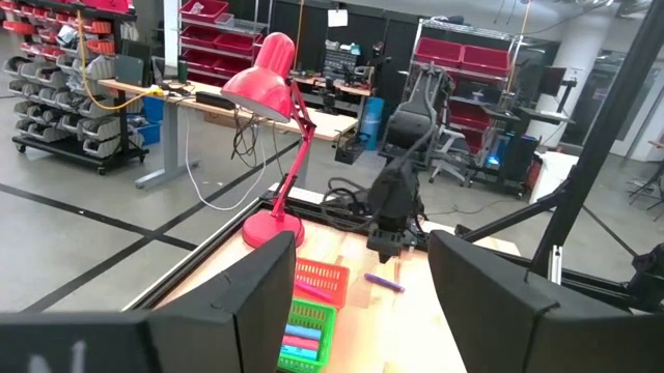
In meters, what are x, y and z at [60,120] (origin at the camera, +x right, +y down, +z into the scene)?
(-2.217, -0.557, 2.688)

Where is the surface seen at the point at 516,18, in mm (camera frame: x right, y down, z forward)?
(2125, -2011, 3897)

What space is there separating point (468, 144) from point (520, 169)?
0.625 meters

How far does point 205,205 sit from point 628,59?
2544 mm

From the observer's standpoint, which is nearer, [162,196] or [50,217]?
[50,217]

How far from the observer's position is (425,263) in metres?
0.814

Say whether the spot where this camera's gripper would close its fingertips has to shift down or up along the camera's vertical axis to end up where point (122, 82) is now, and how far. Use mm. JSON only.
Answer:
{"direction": "up", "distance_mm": 810}

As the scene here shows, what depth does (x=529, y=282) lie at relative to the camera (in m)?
0.069

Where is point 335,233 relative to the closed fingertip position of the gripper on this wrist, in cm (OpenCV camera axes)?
(-0.8, 9.5, 76.3)

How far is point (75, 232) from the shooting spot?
2.040 m

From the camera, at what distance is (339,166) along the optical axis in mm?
3797

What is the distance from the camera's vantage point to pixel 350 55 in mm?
4525

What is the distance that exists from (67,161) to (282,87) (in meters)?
3.219

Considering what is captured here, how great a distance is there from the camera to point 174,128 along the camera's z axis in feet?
9.334

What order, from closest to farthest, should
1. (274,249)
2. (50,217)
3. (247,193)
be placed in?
(274,249)
(50,217)
(247,193)

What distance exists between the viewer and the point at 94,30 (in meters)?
2.413

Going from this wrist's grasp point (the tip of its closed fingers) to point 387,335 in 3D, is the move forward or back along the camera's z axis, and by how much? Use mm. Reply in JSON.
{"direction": "forward", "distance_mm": 476}

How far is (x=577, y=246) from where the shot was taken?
2.969 m

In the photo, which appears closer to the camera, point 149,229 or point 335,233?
point 335,233

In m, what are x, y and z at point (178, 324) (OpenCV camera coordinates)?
(-0.019, 0.016, 0.040)

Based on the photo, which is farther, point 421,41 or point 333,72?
point 333,72

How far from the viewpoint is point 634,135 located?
15.467 feet

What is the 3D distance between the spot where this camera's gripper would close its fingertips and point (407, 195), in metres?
0.419

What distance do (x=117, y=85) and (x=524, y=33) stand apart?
13.413 feet

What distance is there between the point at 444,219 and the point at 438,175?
1205 mm

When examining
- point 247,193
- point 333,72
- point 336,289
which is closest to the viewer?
point 336,289

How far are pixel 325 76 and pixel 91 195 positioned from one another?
120.28 inches
